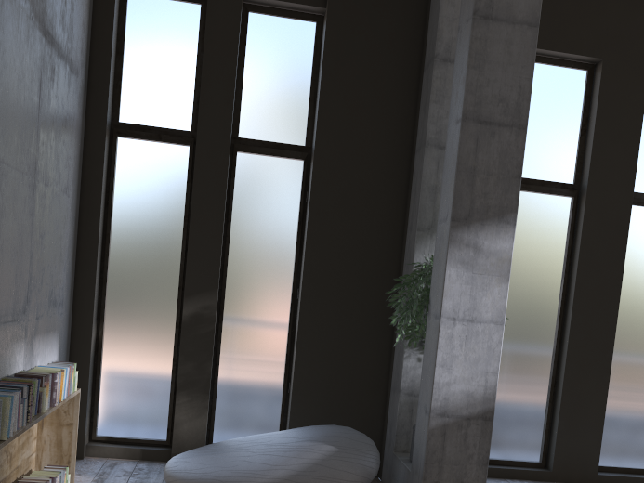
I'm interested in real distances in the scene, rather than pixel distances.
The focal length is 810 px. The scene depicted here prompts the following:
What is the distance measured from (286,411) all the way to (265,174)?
7.41 feet

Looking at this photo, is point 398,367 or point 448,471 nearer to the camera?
point 448,471

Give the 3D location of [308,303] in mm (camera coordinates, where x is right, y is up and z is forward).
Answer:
(-129, -573, 7555)

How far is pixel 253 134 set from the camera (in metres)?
7.90

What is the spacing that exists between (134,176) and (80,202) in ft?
1.99

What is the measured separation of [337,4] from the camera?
7.72 meters

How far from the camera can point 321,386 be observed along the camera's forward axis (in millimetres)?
7527

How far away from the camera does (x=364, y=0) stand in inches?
305

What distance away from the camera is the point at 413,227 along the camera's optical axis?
7.31m

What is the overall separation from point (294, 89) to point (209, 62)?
2.76 feet

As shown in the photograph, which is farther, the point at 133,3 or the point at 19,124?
the point at 133,3

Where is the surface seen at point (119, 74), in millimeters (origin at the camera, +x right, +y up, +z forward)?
(-1814, 1469, 7766)

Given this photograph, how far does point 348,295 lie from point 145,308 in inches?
74.8

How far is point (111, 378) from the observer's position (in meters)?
7.64

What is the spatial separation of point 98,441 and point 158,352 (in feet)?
3.29

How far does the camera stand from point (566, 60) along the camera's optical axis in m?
8.43

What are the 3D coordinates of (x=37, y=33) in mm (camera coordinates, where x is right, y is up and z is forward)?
(-1830, 1314, 5645)

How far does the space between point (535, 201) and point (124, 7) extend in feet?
14.1

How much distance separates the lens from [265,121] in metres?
7.91

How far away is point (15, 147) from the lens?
523cm

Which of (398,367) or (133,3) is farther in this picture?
(133,3)

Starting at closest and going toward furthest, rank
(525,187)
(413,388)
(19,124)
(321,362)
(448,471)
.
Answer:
1. (19,124)
2. (448,471)
3. (413,388)
4. (321,362)
5. (525,187)

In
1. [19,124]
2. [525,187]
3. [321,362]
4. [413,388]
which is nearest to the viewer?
[19,124]
